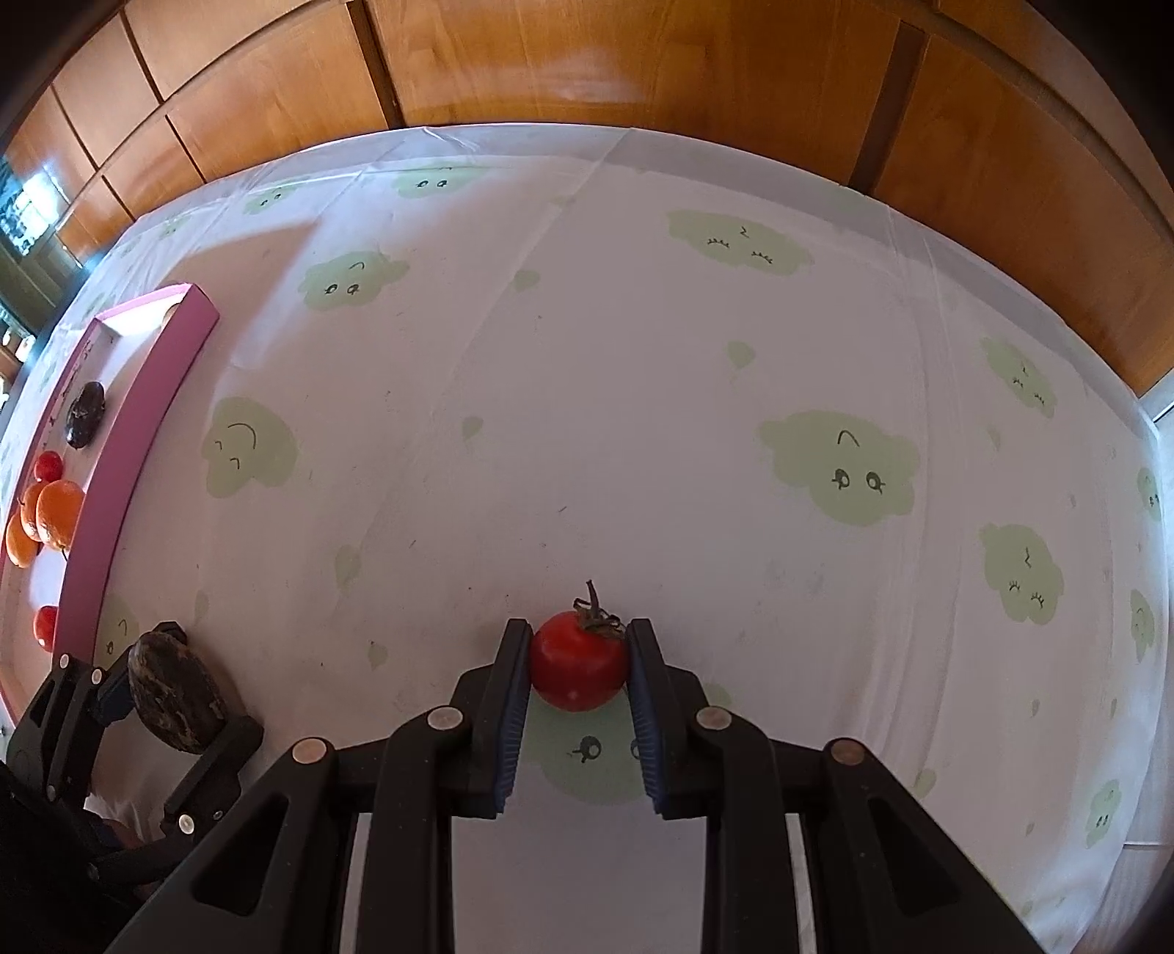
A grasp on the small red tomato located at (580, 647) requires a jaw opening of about 28 mm.
